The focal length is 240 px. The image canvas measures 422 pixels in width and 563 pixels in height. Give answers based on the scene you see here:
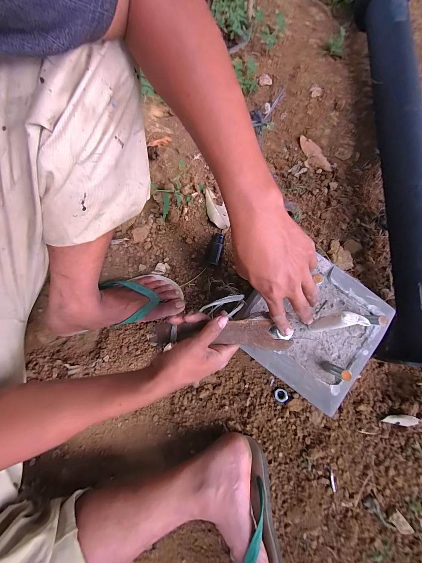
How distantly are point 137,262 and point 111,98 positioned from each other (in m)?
0.33

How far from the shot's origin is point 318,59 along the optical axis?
2.066 feet

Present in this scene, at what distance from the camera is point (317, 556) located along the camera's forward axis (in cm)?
44.1

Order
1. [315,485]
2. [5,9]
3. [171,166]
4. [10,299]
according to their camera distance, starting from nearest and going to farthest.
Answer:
[5,9], [10,299], [315,485], [171,166]

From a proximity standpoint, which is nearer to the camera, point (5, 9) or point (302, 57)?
point (5, 9)

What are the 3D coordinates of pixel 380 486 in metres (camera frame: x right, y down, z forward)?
(0.326, 0.393, 0.457)

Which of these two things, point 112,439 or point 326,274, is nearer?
point 326,274

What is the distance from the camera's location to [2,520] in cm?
32.4

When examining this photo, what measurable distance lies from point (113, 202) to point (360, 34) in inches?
33.90

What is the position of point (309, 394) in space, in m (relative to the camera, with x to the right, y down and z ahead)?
(0.157, 0.180, 0.377)

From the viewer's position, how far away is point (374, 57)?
618 millimetres

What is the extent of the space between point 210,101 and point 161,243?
0.35 meters

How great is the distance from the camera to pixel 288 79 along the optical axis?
0.63 m

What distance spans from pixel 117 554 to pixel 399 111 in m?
0.94

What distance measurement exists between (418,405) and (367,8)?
971 millimetres

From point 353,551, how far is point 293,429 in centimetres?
23.3

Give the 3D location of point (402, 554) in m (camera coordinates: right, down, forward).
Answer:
(0.356, 0.506, 0.441)

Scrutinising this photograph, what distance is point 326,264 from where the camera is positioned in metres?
0.41

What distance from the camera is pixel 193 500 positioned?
0.38 m

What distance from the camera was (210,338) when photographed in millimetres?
327

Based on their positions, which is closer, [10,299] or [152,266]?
[10,299]

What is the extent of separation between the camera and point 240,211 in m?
0.23

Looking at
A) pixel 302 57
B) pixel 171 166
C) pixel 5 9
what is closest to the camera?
pixel 5 9
